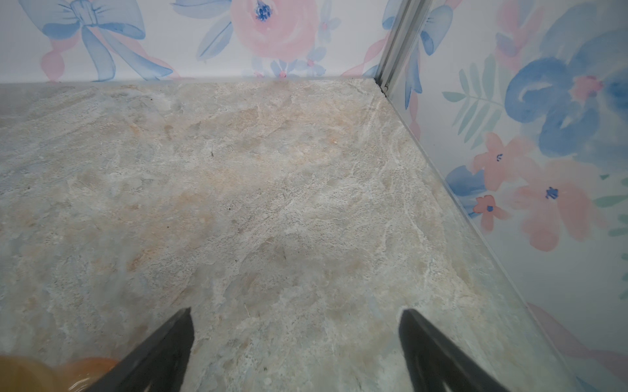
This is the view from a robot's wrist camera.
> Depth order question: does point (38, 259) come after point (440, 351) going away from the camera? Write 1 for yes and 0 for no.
1
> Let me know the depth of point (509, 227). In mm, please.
About 290 mm
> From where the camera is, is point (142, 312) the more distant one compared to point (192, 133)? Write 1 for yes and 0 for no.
0
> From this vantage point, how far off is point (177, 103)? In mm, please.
About 346 mm
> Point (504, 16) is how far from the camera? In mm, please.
About 270 mm
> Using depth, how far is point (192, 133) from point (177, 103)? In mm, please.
About 72 mm
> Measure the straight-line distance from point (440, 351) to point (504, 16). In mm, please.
About 381 mm
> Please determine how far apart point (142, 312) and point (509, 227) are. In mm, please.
About 432 mm
